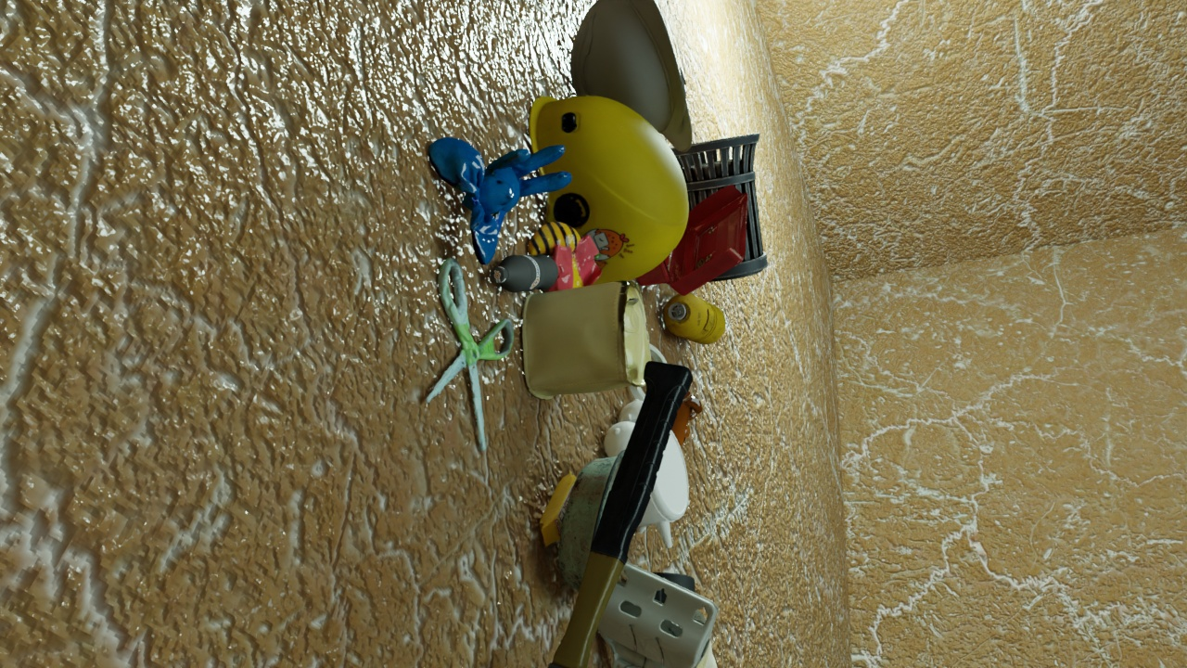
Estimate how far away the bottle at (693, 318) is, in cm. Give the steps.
Edge pixels: (662, 317), (725, 317)
Actual size ≈ 9.9 cm
Size in the image = 725 - 662 = 63 px
Focal length ≈ 850 px
Distance from the camera = focal length * actual size / size in the image = 850 * 9.9 / 63 = 133.6 cm
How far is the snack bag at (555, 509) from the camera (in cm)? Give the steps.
Edge pixels: (567, 473), (547, 546)
Actual size ≈ 7.7 cm
Size in the image = sqrt((567 - 547)^2 + (546 - 473)^2) = 76 px
Distance from the camera = focal length * actual size / size in the image = 850 * 7.7 / 76 = 86.1 cm
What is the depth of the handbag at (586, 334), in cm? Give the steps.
Edge pixels: (521, 342), (650, 342)
Actual size ≈ 13.1 cm
Size in the image = 650 - 521 = 129 px
Distance from the camera = focal length * actual size / size in the image = 850 * 13.1 / 129 = 86.3 cm
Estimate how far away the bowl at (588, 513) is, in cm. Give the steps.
Edge pixels: (617, 455), (574, 588)
Actual size ≈ 14.3 cm
Size in the image = sqrt((617 - 574)^2 + (588 - 455)^2) = 140 px
Distance from the camera = focal length * actual size / size in the image = 850 * 14.3 / 140 = 86.8 cm
